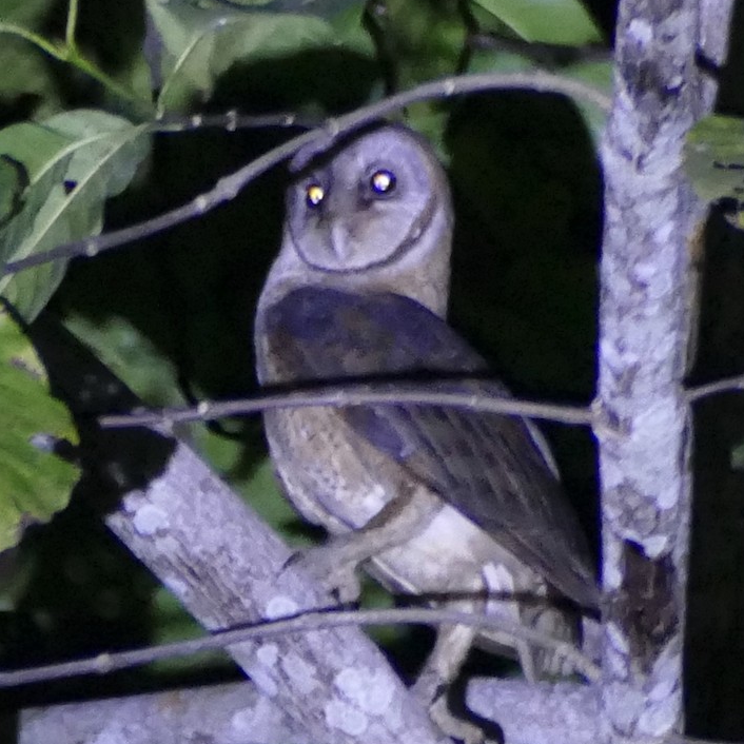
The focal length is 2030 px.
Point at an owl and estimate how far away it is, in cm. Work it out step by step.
Pixel: (407, 453)
Edge pixels: (311, 155), (477, 742)
Size in the image = √((477 − 311)² + (742 − 155)²) = 610 px
Actual size ≈ 26.8 cm
Depth = focal length × actual size ÷ size in the image = 2030 × 26.8 ÷ 610 = 89.2 cm
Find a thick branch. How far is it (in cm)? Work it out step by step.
Pixel: (269, 725)
Edge pixels: (21, 736), (593, 710)
Size in the image = √((593 − 21)² + (736 − 710)²) = 573 px
Actual size ≈ 23.6 cm
Depth = focal length × actual size ÷ size in the image = 2030 × 23.6 ÷ 573 = 83.6 cm
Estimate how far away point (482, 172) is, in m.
1.033
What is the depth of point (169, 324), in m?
1.040
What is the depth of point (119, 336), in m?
0.984
